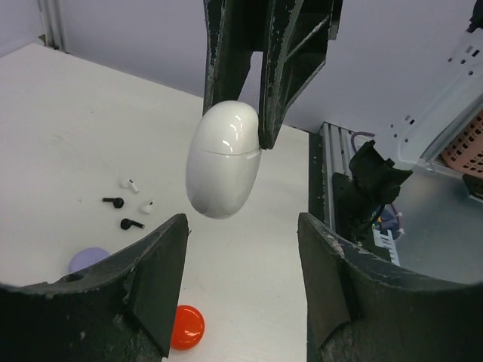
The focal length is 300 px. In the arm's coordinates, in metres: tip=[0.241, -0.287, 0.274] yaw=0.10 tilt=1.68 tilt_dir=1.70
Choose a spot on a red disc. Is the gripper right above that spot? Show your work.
Red disc: at (189, 331)
Where the gripper would land: (241, 218)
Gap right in the picture ≈ -0.006 m
Gap up in the picture ≈ 0.027 m (as if seen from straight overhead; perspective puts the point's pixel below the landing spot)
Picture right, in the arm's axes = (cos(yaw), sin(yaw)) = (cos(0.10), sin(0.10)) = (0.995, 0.100)
Picture up, in the arm's axes = (-sin(yaw), cos(yaw)) = (-0.100, 0.995)
Move = gap right × picture right + gap up × picture up = -0.006 × (0.995, 0.100) + 0.027 × (-0.100, 0.995) = (-0.009, 0.026) m
Goal = tip + move = (0.241, -0.287) + (-0.009, 0.026) = (0.232, -0.261) m
Distance to move = √((-0.009)² + 0.026²) = 0.028 m
Lined up (within 0.02 m)? 0.028 ≥ 0.02, so no
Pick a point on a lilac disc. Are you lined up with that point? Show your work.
Lilac disc: at (86, 258)
Where the gripper would land: (241, 218)
Gap right in the picture ≈ -0.143 m
Gap up in the picture ≈ 0.099 m (as if seen from straight overhead; perspective puts the point's pixel below the landing spot)
Picture right, in the arm's axes = (cos(yaw), sin(yaw)) = (cos(0.10), sin(0.10)) = (0.995, 0.100)
Picture up, in the arm's axes = (-sin(yaw), cos(yaw)) = (-0.100, 0.995)
Move = gap right × picture right + gap up × picture up = -0.143 × (0.995, 0.100) + 0.099 × (-0.100, 0.995) = (-0.152, 0.084) m
Goal = tip + move = (0.241, -0.287) + (-0.152, 0.084) = (0.089, -0.203) m
Distance to move = √((-0.152)² + 0.084²) = 0.174 m
Lined up (within 0.02 m)? 0.174 ≥ 0.02, so no
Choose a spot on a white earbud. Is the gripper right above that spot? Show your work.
White earbud: at (126, 184)
Where the gripper would land: (241, 218)
Gap right in the picture ≈ -0.135 m
Gap up in the picture ≈ 0.243 m
Picture right, in the arm's axes = (cos(yaw), sin(yaw)) = (cos(0.10), sin(0.10)) = (0.995, 0.100)
Picture up, in the arm's axes = (-sin(yaw), cos(yaw)) = (-0.100, 0.995)
Move = gap right × picture right + gap up × picture up = -0.135 × (0.995, 0.100) + 0.243 × (-0.100, 0.995) = (-0.159, 0.228) m
Goal = tip + move = (0.241, -0.287) + (-0.159, 0.228) = (0.082, -0.059) m
Distance to move = √((-0.159)² + 0.228²) = 0.278 m
Lined up (within 0.02 m)? 0.278 ≥ 0.02, so no
